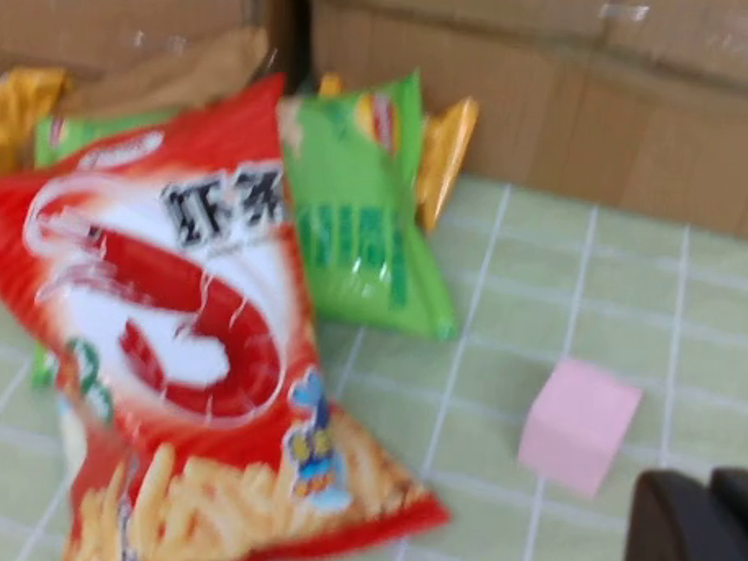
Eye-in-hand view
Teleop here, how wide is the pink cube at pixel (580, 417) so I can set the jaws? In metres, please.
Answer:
~0.038 m
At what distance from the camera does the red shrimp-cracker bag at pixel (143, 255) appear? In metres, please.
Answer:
~0.381 m
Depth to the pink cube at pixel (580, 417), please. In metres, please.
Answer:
~0.416 m
